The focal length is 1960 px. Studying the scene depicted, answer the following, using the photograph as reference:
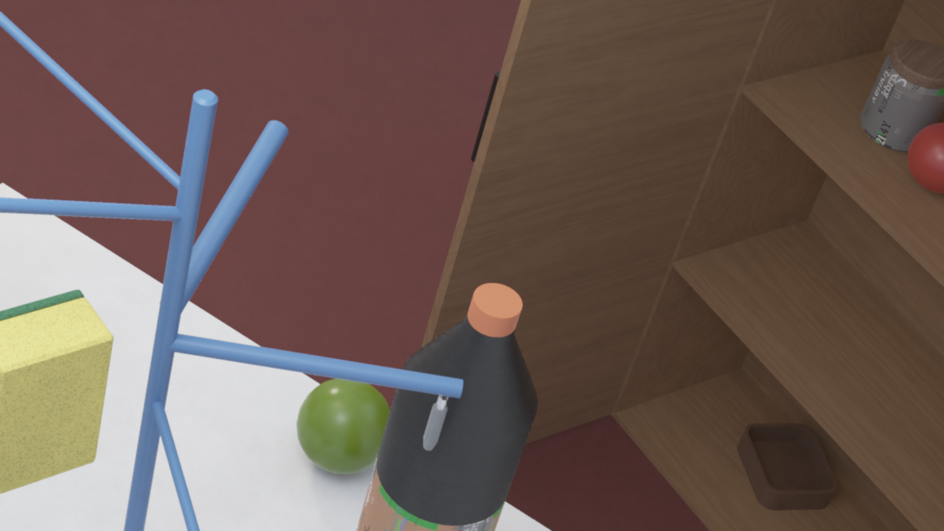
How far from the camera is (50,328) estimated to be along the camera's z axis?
39.90 inches

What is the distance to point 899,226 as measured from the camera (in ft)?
6.994

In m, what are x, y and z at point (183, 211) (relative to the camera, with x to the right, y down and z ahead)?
(-0.154, -0.029, 1.042)

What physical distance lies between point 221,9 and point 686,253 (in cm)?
102.6

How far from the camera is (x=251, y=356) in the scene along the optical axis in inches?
43.92

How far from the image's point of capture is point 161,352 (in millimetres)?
1112

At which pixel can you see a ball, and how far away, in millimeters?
(342, 425), 1407 millimeters

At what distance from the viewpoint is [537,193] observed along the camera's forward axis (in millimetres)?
2189

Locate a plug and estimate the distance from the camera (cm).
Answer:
[435,423], 115.4 cm

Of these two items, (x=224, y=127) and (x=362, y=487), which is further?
(x=224, y=127)

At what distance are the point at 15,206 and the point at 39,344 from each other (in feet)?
0.262

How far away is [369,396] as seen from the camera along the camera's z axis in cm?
142.3

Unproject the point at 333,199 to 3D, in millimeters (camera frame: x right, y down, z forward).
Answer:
(-201, -96, 2842)

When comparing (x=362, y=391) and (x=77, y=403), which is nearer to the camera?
(x=77, y=403)

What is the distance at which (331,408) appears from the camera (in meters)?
1.411

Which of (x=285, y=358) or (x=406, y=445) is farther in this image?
(x=406, y=445)

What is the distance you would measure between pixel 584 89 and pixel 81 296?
1137mm

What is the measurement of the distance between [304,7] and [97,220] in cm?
64.7

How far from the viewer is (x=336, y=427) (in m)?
1.407
